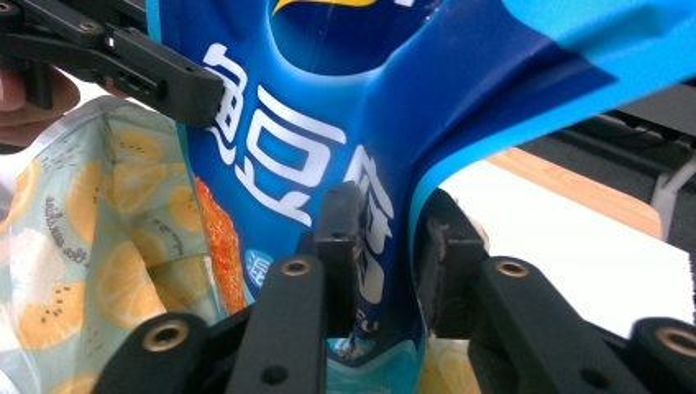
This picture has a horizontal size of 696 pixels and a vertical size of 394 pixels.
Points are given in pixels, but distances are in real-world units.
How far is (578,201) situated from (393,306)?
1.196 ft

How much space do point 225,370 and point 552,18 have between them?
3.25 inches

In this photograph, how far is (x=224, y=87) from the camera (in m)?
0.136

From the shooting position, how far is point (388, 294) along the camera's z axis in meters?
0.083

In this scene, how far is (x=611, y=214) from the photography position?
35.7 cm

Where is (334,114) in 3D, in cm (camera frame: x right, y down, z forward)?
(-0.4, -2.5, 10.7)

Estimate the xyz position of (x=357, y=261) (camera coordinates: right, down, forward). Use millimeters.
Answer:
(2, 14, 77)

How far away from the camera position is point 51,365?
0.407ft

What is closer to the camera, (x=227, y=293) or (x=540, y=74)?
(x=540, y=74)

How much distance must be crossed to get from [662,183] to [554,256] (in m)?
1.558

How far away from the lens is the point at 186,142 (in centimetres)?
16.1

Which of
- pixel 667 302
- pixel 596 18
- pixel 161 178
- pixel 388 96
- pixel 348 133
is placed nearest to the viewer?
pixel 596 18

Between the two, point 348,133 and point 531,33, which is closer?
point 531,33

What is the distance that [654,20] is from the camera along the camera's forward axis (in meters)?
0.055

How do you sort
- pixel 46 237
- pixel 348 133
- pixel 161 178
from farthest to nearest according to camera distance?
pixel 161 178, pixel 46 237, pixel 348 133

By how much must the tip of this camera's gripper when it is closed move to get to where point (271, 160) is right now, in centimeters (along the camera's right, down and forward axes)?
(-3.4, -1.9, 0.7)

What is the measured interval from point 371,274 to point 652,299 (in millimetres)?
284

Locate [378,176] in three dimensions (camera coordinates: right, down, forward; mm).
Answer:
(7, -4, 80)

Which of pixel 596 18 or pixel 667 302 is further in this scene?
pixel 667 302

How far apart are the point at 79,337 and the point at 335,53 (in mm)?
139

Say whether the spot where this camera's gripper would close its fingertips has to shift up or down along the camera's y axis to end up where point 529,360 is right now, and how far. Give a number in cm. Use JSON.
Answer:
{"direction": "down", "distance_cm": 1.7}

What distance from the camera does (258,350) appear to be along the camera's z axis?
0.051 m

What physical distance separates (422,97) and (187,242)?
200mm

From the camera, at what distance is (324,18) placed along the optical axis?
0.100m

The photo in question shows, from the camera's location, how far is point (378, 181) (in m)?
0.080

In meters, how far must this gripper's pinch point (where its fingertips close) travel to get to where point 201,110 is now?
0.081

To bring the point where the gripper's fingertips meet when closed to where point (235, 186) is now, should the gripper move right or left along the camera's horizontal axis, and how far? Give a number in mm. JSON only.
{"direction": "left", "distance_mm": 51}
